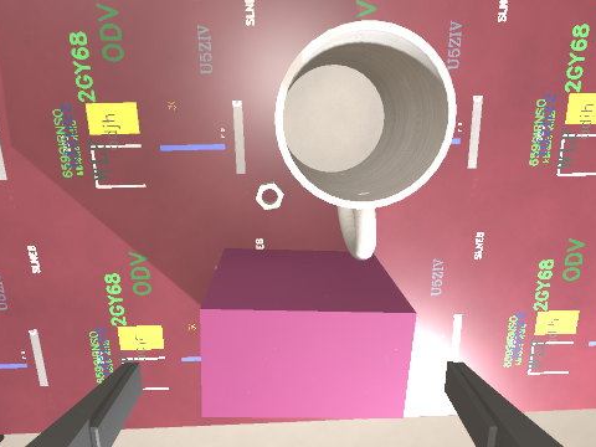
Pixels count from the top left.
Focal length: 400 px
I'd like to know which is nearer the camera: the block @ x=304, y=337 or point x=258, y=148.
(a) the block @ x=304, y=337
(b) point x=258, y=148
a
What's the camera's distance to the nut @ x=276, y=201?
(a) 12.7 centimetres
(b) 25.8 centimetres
b
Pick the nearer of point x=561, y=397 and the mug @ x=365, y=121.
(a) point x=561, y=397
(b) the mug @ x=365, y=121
b
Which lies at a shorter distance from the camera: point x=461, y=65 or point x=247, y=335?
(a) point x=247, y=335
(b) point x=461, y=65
a
